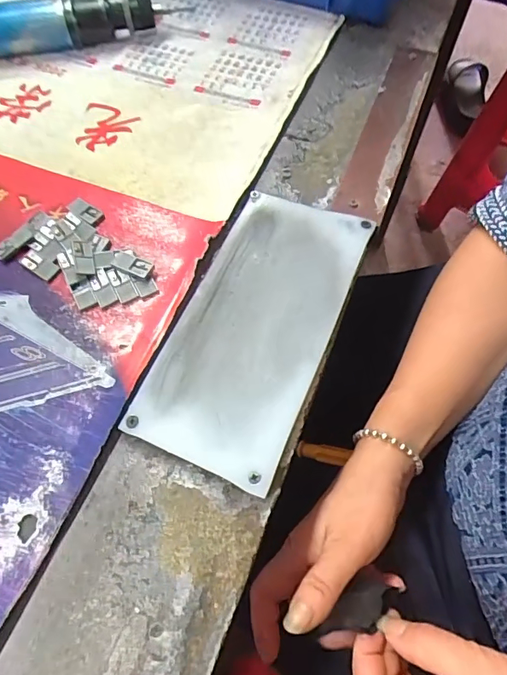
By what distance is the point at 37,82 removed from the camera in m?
0.437

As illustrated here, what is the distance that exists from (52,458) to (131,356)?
0.075 m

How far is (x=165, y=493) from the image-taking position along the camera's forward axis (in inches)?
10.57

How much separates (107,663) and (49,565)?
0.057 m

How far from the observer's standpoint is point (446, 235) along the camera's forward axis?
3.835ft

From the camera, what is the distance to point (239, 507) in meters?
0.263

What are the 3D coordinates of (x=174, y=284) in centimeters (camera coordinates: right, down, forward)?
(-5.5, -3.7, 32.8)

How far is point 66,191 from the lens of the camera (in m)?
0.367

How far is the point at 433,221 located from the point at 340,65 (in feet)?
2.651

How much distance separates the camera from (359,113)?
1.300 ft

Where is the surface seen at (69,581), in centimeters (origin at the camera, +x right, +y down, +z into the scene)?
(-9.7, 12.9, 25.0)

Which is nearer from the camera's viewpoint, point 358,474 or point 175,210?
point 358,474

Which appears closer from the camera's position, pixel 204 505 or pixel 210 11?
pixel 204 505

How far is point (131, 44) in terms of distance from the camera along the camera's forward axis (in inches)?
18.12

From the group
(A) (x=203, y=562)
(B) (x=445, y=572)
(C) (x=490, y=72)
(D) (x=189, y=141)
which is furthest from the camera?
(C) (x=490, y=72)

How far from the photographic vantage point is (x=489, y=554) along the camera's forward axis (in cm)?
29.2

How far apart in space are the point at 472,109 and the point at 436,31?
1032mm

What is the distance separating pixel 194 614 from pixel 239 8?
53.2 centimetres

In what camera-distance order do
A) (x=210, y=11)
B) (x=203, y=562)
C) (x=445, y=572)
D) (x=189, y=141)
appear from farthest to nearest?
(x=210, y=11) > (x=189, y=141) > (x=445, y=572) > (x=203, y=562)

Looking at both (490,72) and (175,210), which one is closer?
(175,210)

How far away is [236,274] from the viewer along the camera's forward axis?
322 mm

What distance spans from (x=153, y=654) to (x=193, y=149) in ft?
1.142

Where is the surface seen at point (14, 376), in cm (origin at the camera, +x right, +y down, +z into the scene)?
(-15.2, 2.5, 30.1)
